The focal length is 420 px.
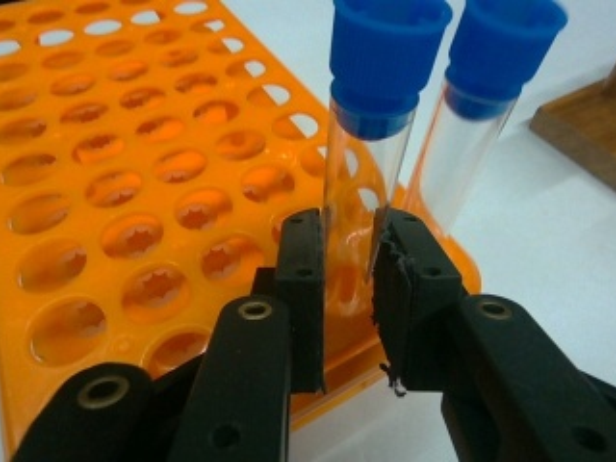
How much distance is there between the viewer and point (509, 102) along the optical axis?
0.077 m

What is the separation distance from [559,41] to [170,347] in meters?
0.338

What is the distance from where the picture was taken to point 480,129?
82 mm

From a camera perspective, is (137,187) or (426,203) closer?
(426,203)

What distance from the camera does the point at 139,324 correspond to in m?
0.108

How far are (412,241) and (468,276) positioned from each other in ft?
0.086

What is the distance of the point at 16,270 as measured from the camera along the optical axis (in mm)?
116

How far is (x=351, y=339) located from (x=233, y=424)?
0.156 feet

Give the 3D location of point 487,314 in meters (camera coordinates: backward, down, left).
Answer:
(-0.069, 0.014, -0.030)

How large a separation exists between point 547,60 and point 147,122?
0.268m

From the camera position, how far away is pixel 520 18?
0.225ft

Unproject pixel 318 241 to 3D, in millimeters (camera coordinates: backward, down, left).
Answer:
(-89, 2, -2)

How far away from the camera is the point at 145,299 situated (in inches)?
4.54

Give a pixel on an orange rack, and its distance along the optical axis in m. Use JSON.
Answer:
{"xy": [95, 174], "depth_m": 0.141}

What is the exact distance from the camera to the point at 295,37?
0.974 ft

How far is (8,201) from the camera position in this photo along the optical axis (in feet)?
0.434

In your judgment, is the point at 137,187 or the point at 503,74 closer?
the point at 503,74

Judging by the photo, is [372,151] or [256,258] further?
[256,258]
